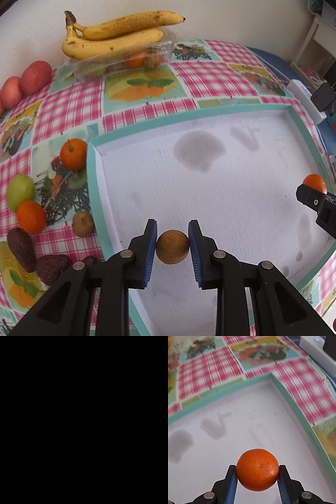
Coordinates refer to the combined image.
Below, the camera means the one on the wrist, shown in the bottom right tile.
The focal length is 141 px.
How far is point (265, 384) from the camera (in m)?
0.209
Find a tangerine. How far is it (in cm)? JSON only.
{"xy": [258, 469], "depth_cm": 10.4}
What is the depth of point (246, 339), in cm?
28.5
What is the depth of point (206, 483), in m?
0.173
